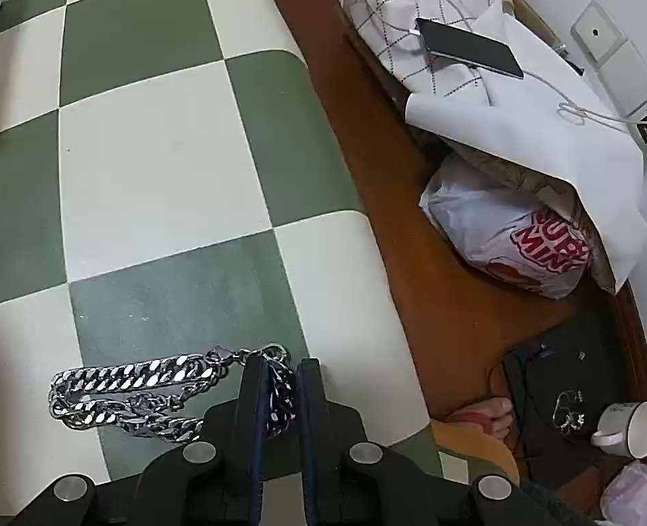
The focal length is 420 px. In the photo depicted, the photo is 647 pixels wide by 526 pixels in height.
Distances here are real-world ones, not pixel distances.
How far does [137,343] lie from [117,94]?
0.10m

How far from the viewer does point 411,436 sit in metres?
0.13

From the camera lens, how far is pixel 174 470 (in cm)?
6.7

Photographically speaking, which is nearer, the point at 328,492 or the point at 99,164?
the point at 328,492

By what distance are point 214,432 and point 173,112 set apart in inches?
4.74

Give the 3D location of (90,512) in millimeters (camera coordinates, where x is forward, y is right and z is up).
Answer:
(53, -38, -42)

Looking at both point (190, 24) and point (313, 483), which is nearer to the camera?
point (313, 483)

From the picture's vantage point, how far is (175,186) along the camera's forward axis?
0.14m

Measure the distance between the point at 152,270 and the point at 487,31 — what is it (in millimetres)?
605

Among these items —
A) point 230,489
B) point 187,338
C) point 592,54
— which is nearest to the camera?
point 230,489

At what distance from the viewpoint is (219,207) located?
0.14m

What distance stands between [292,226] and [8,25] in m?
0.20

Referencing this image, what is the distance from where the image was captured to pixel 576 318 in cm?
60.3

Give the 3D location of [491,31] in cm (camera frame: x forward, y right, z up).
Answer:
(52.2, 26.0, 34.3)

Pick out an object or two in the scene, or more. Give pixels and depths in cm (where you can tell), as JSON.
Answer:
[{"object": "silver chain bracelet", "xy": [129, 391]}, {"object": "table", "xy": [162, 184], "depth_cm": 14.0}]

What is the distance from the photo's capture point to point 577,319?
600 millimetres

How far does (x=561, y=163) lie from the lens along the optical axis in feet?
1.25

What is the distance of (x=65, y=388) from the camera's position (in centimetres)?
11.6
